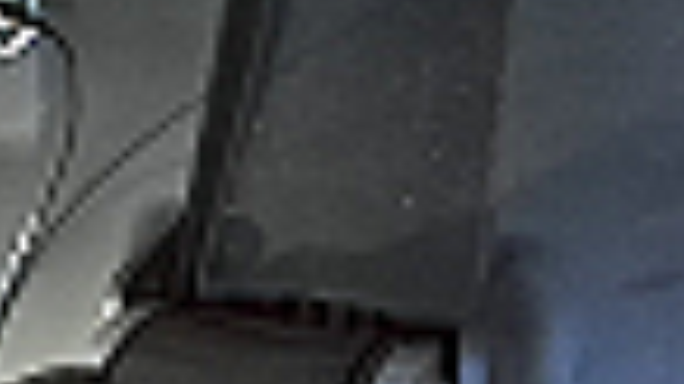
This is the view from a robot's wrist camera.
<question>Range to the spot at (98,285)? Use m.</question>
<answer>0.532m</answer>
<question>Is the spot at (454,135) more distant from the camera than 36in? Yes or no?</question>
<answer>no</answer>
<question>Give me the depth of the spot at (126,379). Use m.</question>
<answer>0.411m</answer>
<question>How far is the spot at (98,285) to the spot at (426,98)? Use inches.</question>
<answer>9.5in</answer>
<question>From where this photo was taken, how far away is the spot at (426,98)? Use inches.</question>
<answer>19.9in</answer>
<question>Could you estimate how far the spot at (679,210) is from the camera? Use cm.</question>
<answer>40.7cm</answer>
